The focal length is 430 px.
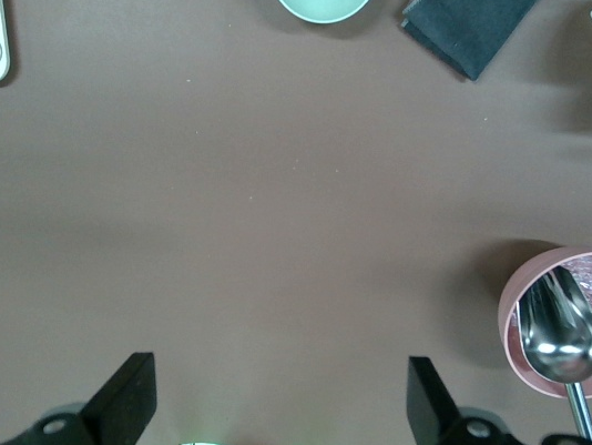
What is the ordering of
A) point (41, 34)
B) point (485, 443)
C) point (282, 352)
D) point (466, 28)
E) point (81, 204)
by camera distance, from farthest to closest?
point (282, 352) → point (81, 204) → point (41, 34) → point (466, 28) → point (485, 443)

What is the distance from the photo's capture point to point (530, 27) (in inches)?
19.15

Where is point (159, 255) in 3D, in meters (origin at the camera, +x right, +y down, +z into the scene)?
(-0.189, 0.046, 0.602)

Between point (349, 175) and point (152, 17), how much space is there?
1.008ft

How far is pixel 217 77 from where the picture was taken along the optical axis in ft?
1.73

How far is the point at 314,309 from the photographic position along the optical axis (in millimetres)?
613

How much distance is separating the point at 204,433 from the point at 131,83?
1.744 feet

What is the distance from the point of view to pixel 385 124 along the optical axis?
20.90 inches

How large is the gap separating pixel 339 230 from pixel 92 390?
1.499 feet

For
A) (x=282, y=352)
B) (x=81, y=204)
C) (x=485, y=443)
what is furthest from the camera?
(x=282, y=352)

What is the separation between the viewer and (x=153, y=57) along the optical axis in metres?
0.52

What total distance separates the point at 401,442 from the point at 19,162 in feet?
2.25

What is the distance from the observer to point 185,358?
649mm

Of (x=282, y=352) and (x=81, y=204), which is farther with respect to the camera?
(x=282, y=352)

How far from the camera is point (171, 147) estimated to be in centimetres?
55.5

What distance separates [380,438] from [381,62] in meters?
0.56

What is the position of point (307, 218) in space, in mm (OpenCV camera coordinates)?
(16, -6, 573)

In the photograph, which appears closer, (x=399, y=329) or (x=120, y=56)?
(x=120, y=56)

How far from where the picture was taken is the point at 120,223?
0.59m

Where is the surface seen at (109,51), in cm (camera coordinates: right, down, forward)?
(-22.8, -20.9, 52.4)

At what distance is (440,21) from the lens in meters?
0.47

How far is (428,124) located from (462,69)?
7.6cm

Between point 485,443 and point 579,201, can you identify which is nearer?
point 485,443
